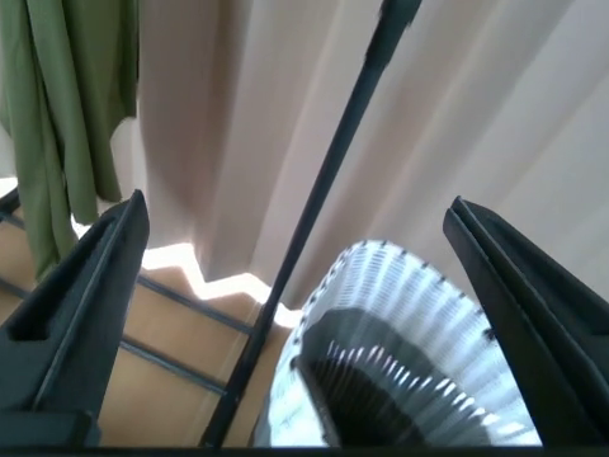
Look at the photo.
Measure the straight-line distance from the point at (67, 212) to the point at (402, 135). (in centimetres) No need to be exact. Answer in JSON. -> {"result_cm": 54}
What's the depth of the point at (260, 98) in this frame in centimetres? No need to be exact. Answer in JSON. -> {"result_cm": 74}
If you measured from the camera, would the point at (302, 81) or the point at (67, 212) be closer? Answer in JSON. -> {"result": "point at (67, 212)"}
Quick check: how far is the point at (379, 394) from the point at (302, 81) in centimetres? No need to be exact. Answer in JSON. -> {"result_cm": 61}
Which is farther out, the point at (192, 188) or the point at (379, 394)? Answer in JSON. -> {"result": "point at (192, 188)"}
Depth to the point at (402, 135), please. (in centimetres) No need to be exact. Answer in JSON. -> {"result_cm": 73}
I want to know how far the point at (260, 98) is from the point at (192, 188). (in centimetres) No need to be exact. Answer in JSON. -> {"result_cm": 32}
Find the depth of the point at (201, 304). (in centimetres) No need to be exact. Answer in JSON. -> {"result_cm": 99}
